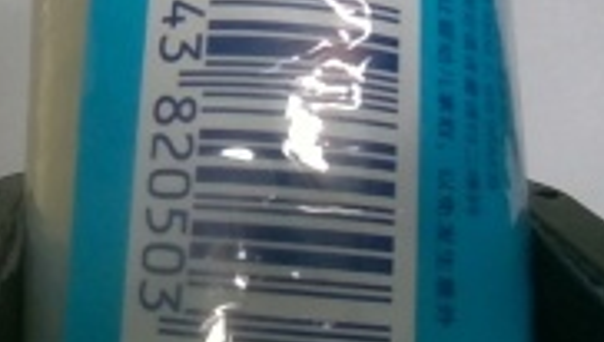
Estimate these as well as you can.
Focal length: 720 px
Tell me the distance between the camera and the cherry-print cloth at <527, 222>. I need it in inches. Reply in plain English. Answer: I don't see the cherry-print cloth anywhere in the frame.
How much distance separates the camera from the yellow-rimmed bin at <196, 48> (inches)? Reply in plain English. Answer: There isn't a yellow-rimmed bin in this view.
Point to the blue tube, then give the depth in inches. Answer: <280, 111>, 2.8 in
